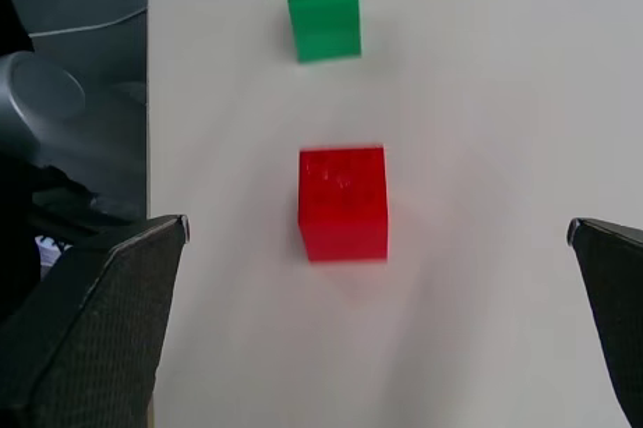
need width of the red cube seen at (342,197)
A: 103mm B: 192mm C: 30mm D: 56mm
C
